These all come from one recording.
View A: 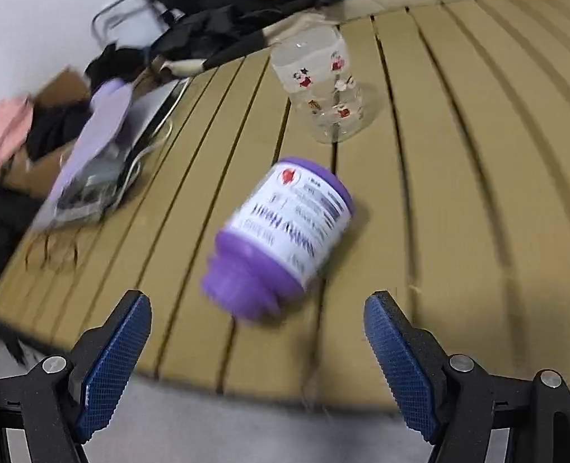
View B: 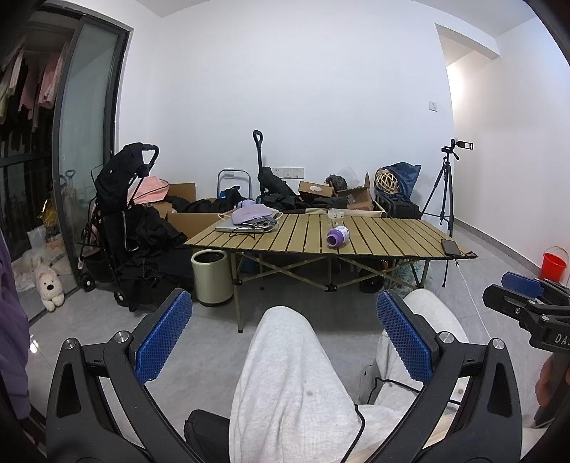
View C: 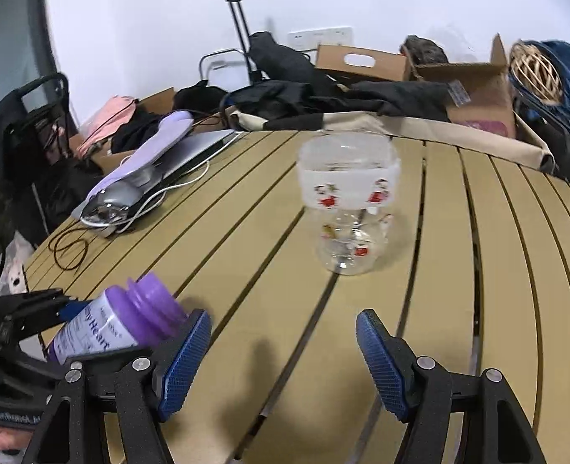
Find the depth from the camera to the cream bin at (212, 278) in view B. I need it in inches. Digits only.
43.9
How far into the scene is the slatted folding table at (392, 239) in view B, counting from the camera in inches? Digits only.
32.5
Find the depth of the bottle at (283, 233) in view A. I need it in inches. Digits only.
7.4
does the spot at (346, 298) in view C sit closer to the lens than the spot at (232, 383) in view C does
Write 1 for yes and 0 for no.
0
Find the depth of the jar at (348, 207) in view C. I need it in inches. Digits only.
5.6
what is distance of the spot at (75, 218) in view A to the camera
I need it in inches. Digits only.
15.9
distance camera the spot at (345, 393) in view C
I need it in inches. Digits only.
4.9
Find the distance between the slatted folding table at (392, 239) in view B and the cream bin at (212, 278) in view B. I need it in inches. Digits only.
35.7
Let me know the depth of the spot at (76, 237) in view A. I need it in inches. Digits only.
16.3
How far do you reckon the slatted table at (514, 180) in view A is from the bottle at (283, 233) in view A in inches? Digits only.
6.6
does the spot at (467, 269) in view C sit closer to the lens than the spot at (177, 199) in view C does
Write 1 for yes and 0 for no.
1
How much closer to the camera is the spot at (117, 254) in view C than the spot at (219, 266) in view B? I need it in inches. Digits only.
33.2
